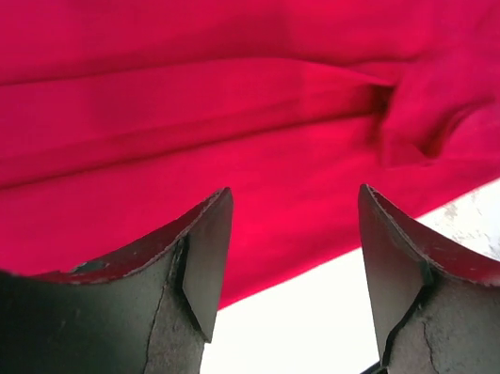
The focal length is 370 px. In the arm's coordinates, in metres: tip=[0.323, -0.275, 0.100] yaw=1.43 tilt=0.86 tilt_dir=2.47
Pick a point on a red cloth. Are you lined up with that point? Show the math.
Red cloth: at (290, 82)
Spot straight below the gripper: (223, 161)
Offset right in the image ≈ 0.041 m
Offset up in the image ≈ 0.046 m
Image right, in the arm's axes = (cos(yaw), sin(yaw)) = (cos(1.43), sin(1.43)) = (0.140, 0.990)
Image up, in the arm's axes = (-sin(yaw), cos(yaw)) = (-0.990, 0.140)
Move = offset right · image right + offset up · image up = 0.041 · (0.140, 0.990) + 0.046 · (-0.990, 0.140) = (-0.040, 0.047) m
Target = tip + move = (0.323, -0.275) + (-0.040, 0.047) = (0.283, -0.228) m
Distance to move = √((-0.040)² + 0.047²) = 0.062 m
Lined up (within 0.02 m)? 0.062 ≥ 0.02, so no
